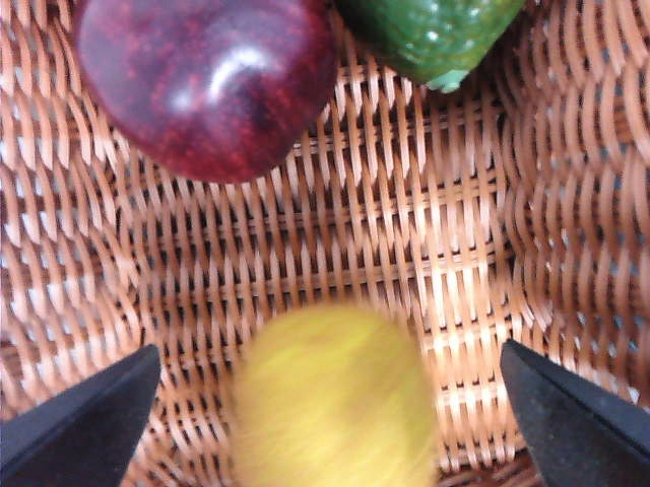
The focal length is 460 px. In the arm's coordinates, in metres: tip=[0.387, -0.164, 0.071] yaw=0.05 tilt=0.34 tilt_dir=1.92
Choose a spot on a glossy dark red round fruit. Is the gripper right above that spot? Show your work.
Glossy dark red round fruit: at (204, 82)
Where the gripper would land: (336, 354)
Error right in the image ~ -0.026 m
Error up in the image ~ 0.065 m
Image right, in the arm's axes = (cos(yaw), sin(yaw)) = (cos(0.05), sin(0.05)) = (0.999, 0.050)
Image up, in the arm's axes = (-sin(yaw), cos(yaw)) = (-0.050, 0.999)
Move = error right * image right + error up * image up = -0.026 * (0.999, 0.050) + 0.065 * (-0.050, 0.999) = (-0.029, 0.064) m
Target = tip + move = (0.387, -0.164) + (-0.029, 0.064) = (0.358, -0.100) m
Length of the move = sqrt((-0.029)**2 + 0.064**2) = 0.070 m
Lined up (within 0.02 m)? 0.070 >= 0.02, so no
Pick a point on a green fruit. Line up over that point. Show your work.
Green fruit: at (433, 35)
Where the gripper would land: (336, 354)
Error right in the image ~ 0.024 m
Error up in the image ~ 0.079 m
Image right, in the arm's axes = (cos(yaw), sin(yaw)) = (cos(0.05), sin(0.05)) = (0.999, 0.050)
Image up, in the arm's axes = (-sin(yaw), cos(yaw)) = (-0.050, 0.999)
Move = error right * image right + error up * image up = 0.024 * (0.999, 0.050) + 0.079 * (-0.050, 0.999) = (0.020, 0.080) m
Target = tip + move = (0.387, -0.164) + (0.020, 0.080) = (0.407, -0.084) m
Length of the move = sqrt(0.020**2 + 0.080**2) = 0.082 m
Lined up before moving (within 0.02 m)? 0.082 >= 0.02, so no
